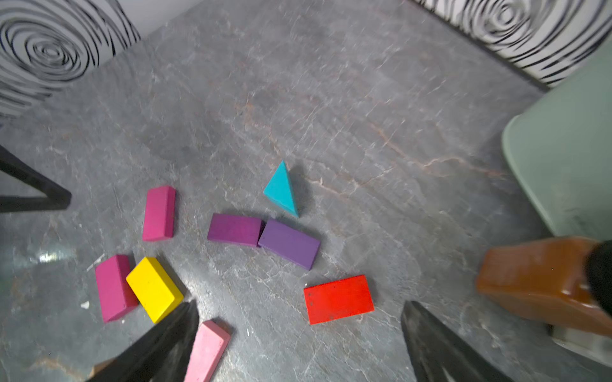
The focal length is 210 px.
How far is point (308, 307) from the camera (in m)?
0.200
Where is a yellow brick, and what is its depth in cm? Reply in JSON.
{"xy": [158, 293], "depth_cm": 22.5}
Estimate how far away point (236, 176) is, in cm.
27.2
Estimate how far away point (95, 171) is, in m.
0.309
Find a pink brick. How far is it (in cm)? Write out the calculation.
Position in the image: (158, 229)
Endpoints: (157, 240), (160, 186)
Size in the image = sqrt((160 - 157)^2 + (240 - 186)^2) = 54 px
Real size ≈ 6.2 cm
Distance from the camera = focal length * real size / size in the image = 210 * 6.2 / 54 = 24.1 cm
